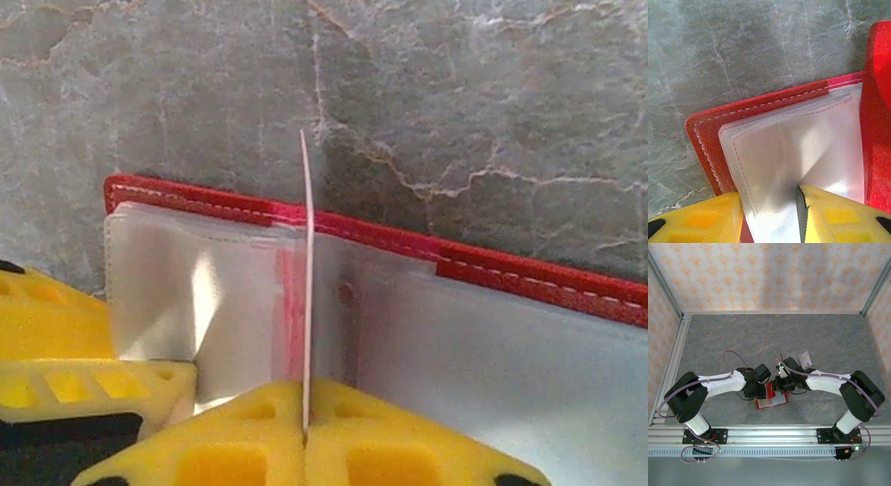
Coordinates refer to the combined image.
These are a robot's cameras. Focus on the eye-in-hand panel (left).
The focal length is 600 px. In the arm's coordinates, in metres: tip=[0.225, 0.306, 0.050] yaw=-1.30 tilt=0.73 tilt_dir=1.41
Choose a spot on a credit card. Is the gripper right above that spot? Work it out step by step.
Credit card: at (308, 281)
Going straight down, the gripper lands at: (397, 351)
Offset right in the picture ≈ -0.017 m
Offset up in the picture ≈ 0.012 m
Picture right, in the arm's axes = (cos(yaw), sin(yaw)) = (cos(-1.30), sin(-1.30)) = (0.267, -0.964)
Picture up, in the arm's axes = (-sin(yaw), cos(yaw)) = (0.964, 0.267)
Move = offset right * picture right + offset up * picture up = -0.017 * (0.267, -0.964) + 0.012 * (0.964, 0.267) = (0.007, 0.020) m
Goal = tip + move = (0.225, 0.306) + (0.007, 0.020) = (0.232, 0.326) m
Length of the move = sqrt(0.007^2 + 0.020^2) = 0.021 m
Lined up (within 0.02 m)? 0.021 >= 0.02, so no
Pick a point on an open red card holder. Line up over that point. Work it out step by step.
Open red card holder: at (547, 357)
Going straight down, the gripper lands at: (397, 351)
Offset right in the picture ≈ 0.028 m
Offset up in the picture ≈ 0.007 m
Picture right, in the arm's axes = (cos(yaw), sin(yaw)) = (cos(-1.30), sin(-1.30)) = (0.267, -0.964)
Picture up, in the arm's axes = (-sin(yaw), cos(yaw)) = (0.964, 0.267)
Move = offset right * picture right + offset up * picture up = 0.028 * (0.267, -0.964) + 0.007 * (0.964, 0.267) = (0.014, -0.025) m
Goal = tip + move = (0.225, 0.306) + (0.014, -0.025) = (0.239, 0.281) m
Length of the move = sqrt(0.014^2 + (-0.025)^2) = 0.029 m
Lined up before the move (within 0.02 m)? 0.029 >= 0.02, so no
